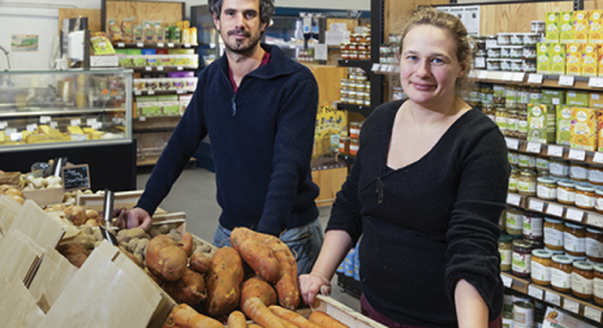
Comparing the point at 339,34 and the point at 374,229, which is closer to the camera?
the point at 374,229

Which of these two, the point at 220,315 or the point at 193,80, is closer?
the point at 220,315

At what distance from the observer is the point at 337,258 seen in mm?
1839

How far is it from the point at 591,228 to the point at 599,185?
0.24m

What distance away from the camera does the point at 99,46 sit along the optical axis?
7.81m

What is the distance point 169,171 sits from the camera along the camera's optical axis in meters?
2.48

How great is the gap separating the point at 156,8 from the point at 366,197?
833 centimetres

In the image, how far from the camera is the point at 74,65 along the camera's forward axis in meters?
6.92

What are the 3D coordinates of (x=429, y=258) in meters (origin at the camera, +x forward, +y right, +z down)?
(1.62, 0.32, 0.24)

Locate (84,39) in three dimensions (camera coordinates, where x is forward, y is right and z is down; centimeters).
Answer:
(654, -227, -130)

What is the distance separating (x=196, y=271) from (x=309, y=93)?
2.52ft

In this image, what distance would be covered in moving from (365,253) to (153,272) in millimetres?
591

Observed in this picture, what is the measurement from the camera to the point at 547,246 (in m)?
3.39

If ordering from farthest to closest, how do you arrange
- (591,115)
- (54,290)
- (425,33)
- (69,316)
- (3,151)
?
(3,151) > (591,115) > (425,33) > (54,290) > (69,316)

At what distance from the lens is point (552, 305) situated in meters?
3.37

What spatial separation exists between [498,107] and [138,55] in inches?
253

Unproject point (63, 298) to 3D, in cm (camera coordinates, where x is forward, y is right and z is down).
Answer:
(98, -38, 21)

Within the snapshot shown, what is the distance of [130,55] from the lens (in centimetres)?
901

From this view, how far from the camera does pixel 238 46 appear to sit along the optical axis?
210 centimetres

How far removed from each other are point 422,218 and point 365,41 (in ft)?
12.7

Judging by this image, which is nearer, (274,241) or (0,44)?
(274,241)

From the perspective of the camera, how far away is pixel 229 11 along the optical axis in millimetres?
2073

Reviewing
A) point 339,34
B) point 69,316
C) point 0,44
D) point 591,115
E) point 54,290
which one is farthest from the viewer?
point 0,44
